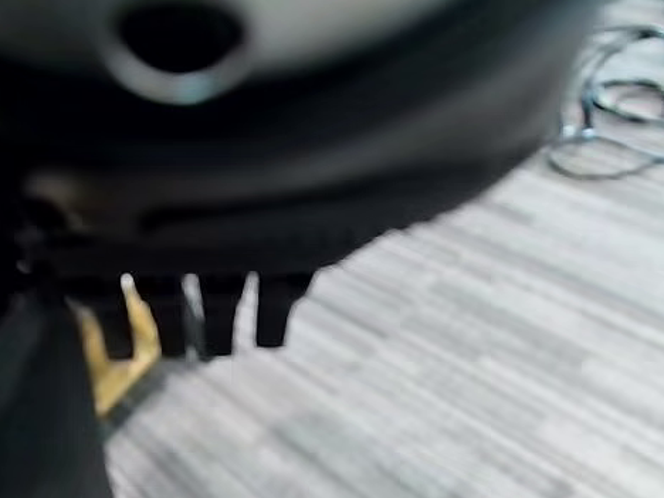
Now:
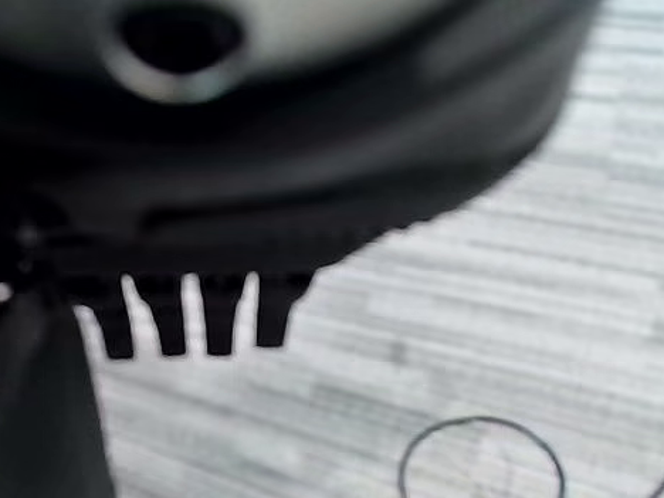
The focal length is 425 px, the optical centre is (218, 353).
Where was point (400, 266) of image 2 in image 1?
[592, 397]
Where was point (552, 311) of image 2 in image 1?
out of view
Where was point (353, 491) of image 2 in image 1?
out of view
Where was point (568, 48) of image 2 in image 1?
on the gripper
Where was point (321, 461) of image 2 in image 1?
out of view
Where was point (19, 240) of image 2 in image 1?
on the gripper
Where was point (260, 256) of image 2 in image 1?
on the gripper
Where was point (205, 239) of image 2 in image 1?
on the gripper
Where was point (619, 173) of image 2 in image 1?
out of view
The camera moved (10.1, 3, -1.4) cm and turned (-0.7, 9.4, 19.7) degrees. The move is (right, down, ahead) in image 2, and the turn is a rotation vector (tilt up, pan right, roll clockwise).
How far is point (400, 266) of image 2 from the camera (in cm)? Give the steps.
Same point in image 1: (592, 397)
Lens distortion: small
Without the rotation = (592, 397) rotated by (0.7, -9.4, -19.7) degrees = (477, 284)
Disparity in x = 477 - 400 = 77 px
Pixels from centre = 477 - 218 = 259 px
Depth = (focal length * move right - pixels from centre * move ahead) / disparity = (425 * 10.1 - 259 * (-1.4)) / 77 = (4292.5 - (-362.6)) / 77 = 4655.1 / 77 = 60.5 cm
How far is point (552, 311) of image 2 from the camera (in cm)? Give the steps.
Same point in image 1: out of view, so can't triangulate
Estimated depth: about 53.6 cm
